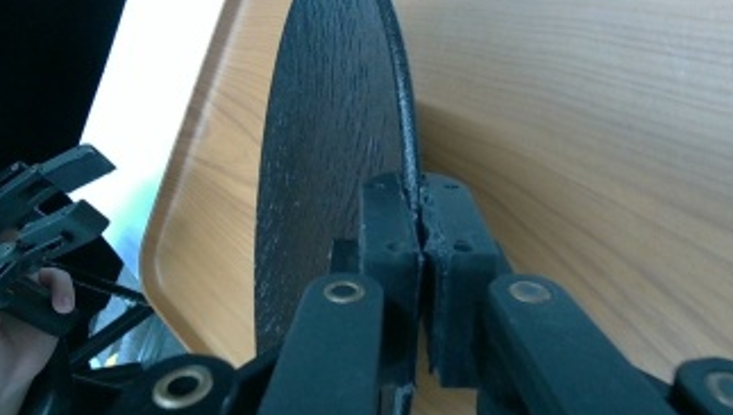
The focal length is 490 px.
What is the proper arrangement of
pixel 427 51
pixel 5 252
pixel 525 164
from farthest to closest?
1. pixel 5 252
2. pixel 427 51
3. pixel 525 164

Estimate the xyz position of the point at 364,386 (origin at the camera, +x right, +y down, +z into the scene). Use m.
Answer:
(0.000, 0.020, 0.056)

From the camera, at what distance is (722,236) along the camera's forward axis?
152 millimetres

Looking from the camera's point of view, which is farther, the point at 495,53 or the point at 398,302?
the point at 495,53

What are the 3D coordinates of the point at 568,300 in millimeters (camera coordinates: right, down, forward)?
(29, 13, 71)

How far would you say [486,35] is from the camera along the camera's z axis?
0.210 metres

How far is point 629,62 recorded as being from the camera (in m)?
0.173

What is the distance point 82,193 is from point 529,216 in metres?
0.425

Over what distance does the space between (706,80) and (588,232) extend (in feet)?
0.204

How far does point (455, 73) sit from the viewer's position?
0.716 ft

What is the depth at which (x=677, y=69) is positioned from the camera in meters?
0.163

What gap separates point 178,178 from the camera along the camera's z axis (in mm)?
352

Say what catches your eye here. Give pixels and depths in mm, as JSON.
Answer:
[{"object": "tray", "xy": [661, 128], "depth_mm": 165}, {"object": "plate", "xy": [325, 139], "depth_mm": 184}]

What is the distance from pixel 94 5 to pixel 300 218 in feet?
1.956

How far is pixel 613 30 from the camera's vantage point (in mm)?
177

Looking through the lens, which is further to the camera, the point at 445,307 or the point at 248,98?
the point at 248,98

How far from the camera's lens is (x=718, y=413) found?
0.176 ft

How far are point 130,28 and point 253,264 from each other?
11.04 inches
